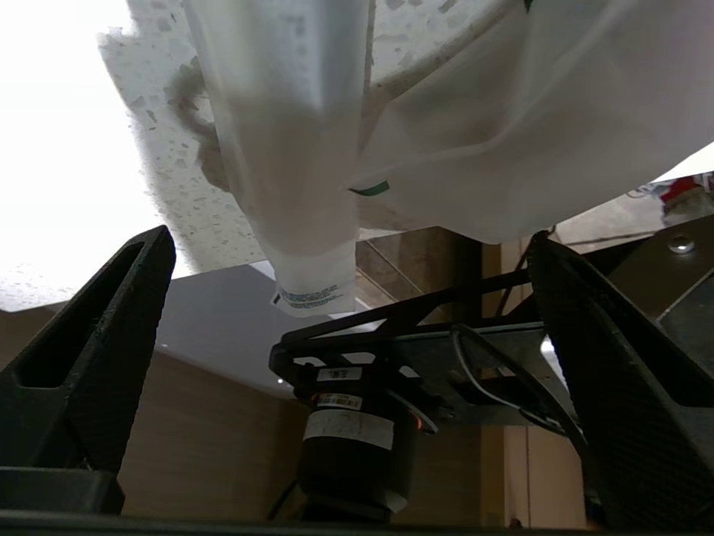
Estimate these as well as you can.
[request] Can you estimate how far the spot at x=688, y=485 is from the spot at x=127, y=50?
Options: 62.9 centimeters | 13.3 centimeters | 29.0 centimeters | 136.7 centimeters
[reply] 13.3 centimeters
[request] Roughly how far is the spot at x=500, y=365 from the spot at x=266, y=421 in the actual scene?
Options: 190.0 centimeters | 86.4 centimeters
[reply] 190.0 centimeters
[request] the depth at the spot at x=218, y=498?
Options: 179.2 centimeters | 84.7 centimeters
[reply] 179.2 centimeters
[request] Seen from the camera, which is farther off, the spot at x=127, y=50 or the spot at x=688, y=485?
Options: the spot at x=127, y=50 | the spot at x=688, y=485
[reply] the spot at x=127, y=50
[request] Which of the spot at x=295, y=345 or the spot at x=500, y=365 is the shorter distance from the camera?
Options: the spot at x=500, y=365 | the spot at x=295, y=345
[reply] the spot at x=500, y=365
[request] Work out how far the spot at x=615, y=431 is from the camera's viewpoint.
Options: 17.6 centimeters | 9.0 centimeters | 2.4 centimeters | 4.6 centimeters
[reply] 9.0 centimeters
[request] Now find how far the spot at x=295, y=345 is from the spot at x=218, y=498.
Options: 110.6 centimeters | 264.0 centimeters | 170.9 centimeters | 407.9 centimeters
[reply] 170.9 centimeters
